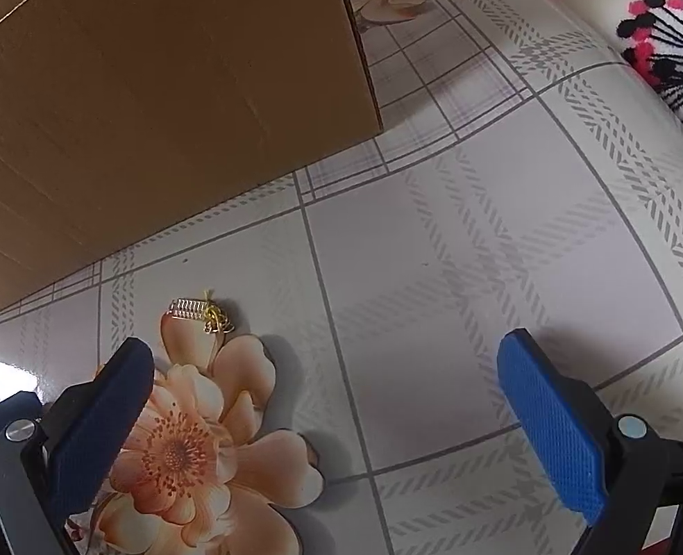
[request] the camera and the spot at pixel <161, 410> less than 18 centimeters apart?
[reply] Yes
[request] the camera and the spot at pixel <371, 513> less than 8.1 centimeters apart?
[reply] No
[request] the camera and the spot at pixel <102, 358> less than 8 centimeters apart?
[reply] No
[request] the camera and the spot at pixel <178, 51> less than 7 centimeters apart?
[reply] No
[request] the camera and the spot at pixel <414, 91> less than 7.3 centimeters apart?
[reply] No
[request] the camera and the spot at pixel <388, 17> less than 7 centimeters apart?
[reply] No
[request] In this picture, how far from the camera is the spot at pixel <67, 119> (centimetres)?
[reply] 10.6
[request] Determine the distance from the spot at pixel <178, 51> to the spot at pixel <67, 119>. I need it in centimetres.
[reply] 4.3
